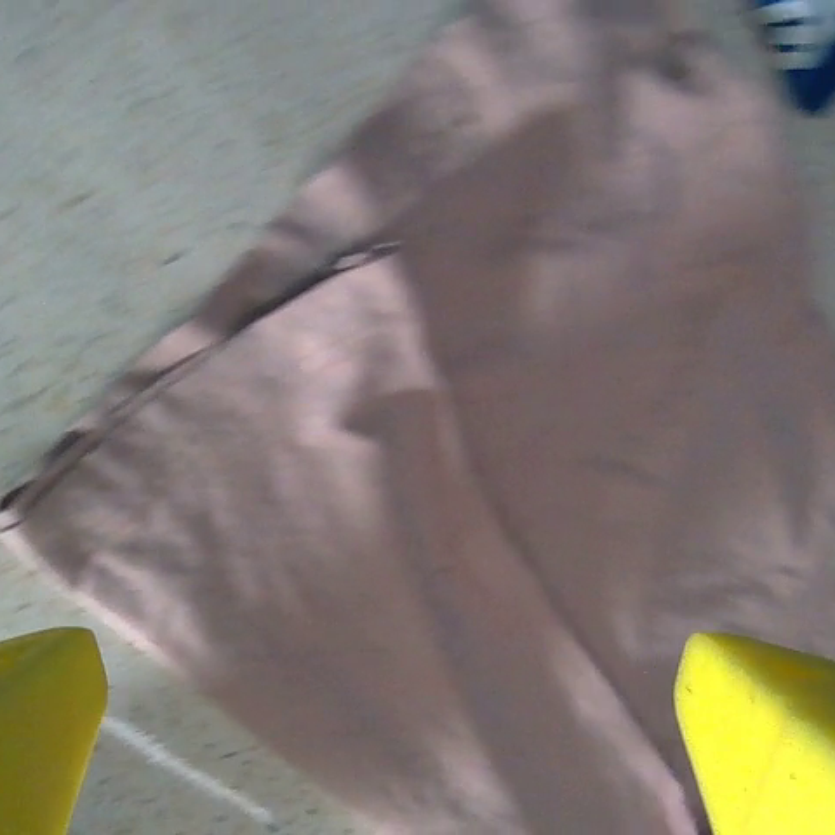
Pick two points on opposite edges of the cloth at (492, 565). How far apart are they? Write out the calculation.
True span ≈ 34.1 cm
Edge pixels: (303, 767), (806, 233)
Apparent span = √((806 - 303)² + (767 - 233)²) = 734 px
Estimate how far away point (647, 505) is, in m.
0.325
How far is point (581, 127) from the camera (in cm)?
27.0
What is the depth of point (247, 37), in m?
0.216
